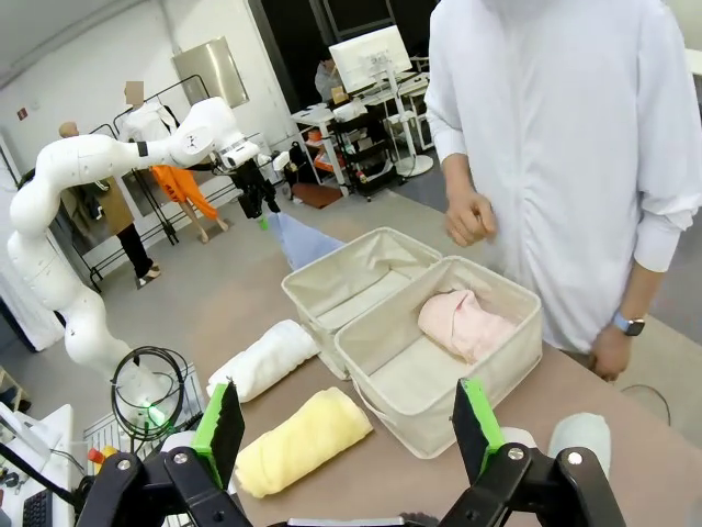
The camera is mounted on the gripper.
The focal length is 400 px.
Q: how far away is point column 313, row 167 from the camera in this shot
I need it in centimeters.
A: Point column 313, row 167 sits about 380.6 centimeters away.
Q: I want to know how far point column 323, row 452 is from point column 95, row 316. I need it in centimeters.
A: roughly 65.8 centimeters
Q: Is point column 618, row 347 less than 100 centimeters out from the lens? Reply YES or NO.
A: YES
